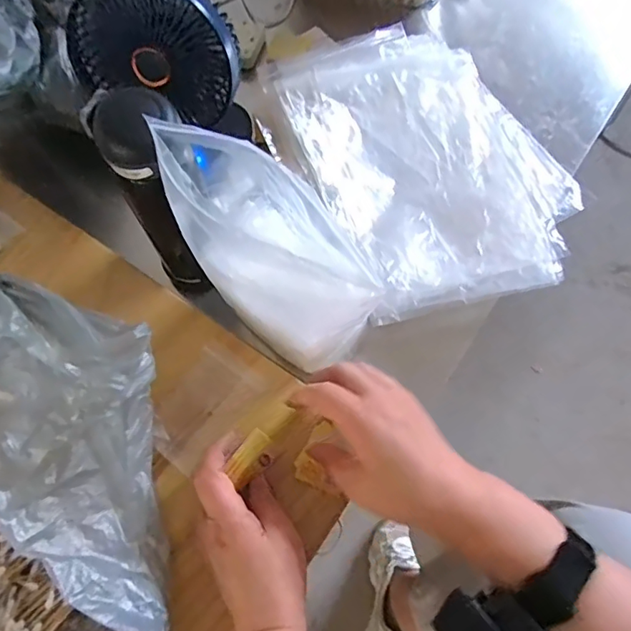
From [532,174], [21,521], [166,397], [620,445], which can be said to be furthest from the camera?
[620,445]

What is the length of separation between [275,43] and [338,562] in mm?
795

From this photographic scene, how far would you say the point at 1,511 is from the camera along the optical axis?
332 millimetres

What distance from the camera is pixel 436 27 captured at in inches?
28.33

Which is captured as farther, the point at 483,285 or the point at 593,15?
the point at 593,15

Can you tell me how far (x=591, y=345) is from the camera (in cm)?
100.5

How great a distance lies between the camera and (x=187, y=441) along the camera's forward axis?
1.410ft

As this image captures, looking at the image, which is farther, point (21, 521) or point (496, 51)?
point (496, 51)

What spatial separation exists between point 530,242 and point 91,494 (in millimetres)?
447

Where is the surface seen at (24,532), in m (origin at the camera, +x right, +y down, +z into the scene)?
(-0.188, 0.140, 0.336)

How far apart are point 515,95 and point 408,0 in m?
0.200

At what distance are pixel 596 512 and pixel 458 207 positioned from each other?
0.310 meters

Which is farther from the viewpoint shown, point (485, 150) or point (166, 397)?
point (485, 150)

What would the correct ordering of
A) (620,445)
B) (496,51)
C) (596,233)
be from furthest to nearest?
(596,233) → (620,445) → (496,51)

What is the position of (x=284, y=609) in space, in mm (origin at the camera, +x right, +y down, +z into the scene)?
(-20, 191, 338)

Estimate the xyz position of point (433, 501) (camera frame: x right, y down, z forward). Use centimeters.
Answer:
(7.7, 12.1, 33.6)

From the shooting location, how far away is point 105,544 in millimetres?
364

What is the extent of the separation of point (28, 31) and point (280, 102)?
250 mm

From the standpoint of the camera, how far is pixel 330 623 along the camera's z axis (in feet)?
2.797

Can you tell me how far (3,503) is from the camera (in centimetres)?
33.3

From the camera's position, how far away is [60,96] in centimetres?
52.1

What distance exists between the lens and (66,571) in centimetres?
33.5

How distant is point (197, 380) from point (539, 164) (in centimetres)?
44.2
